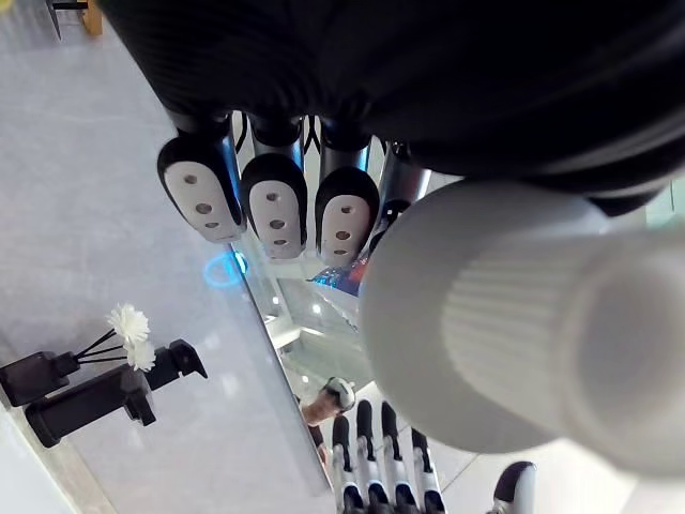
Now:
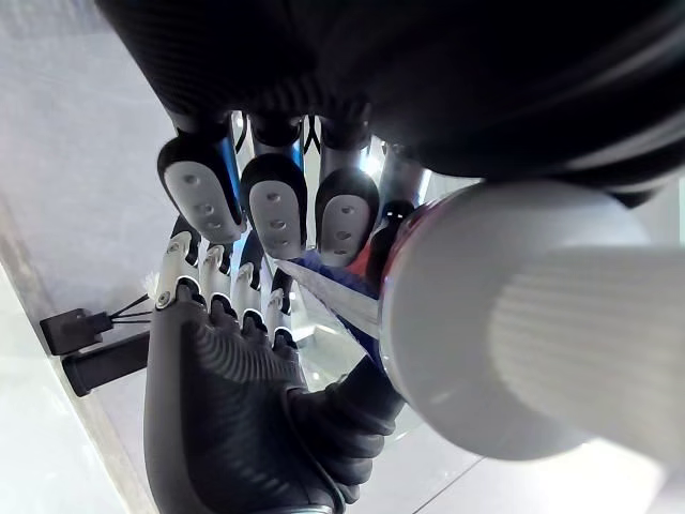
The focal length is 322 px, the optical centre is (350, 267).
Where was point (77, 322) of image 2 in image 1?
[40, 366]
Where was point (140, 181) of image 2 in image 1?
[102, 205]
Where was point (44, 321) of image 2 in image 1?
[2, 370]
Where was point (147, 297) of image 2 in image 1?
[113, 332]
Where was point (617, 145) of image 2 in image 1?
on the gripper
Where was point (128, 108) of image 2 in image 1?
[84, 127]
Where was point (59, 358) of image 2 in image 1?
[21, 408]
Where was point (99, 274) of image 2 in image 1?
[60, 310]
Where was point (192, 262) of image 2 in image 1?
moved
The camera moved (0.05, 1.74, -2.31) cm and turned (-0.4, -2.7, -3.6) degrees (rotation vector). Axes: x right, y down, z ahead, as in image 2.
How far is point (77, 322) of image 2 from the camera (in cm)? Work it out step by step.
In image 1: (40, 366)
Lens distortion: small
Without the rotation = (40, 366) rotated by (0.4, 2.7, 3.6) degrees = (63, 341)
Shift in y = 341 - 322 = 19 px
Pixels from centre = 341 - 267 = 74 px
Depth = (focal length · move down - pixels from centre · move ahead) / shift = (322 · 1.74 - 74 · (-2.31)) / 19 = (560.28 - (-170.94)) / 19 = 731.22 / 19 = 38.5 cm
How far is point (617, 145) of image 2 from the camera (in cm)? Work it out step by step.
In image 1: it moves with the camera, so can't triangulate
Depth ≈ 5.2 cm
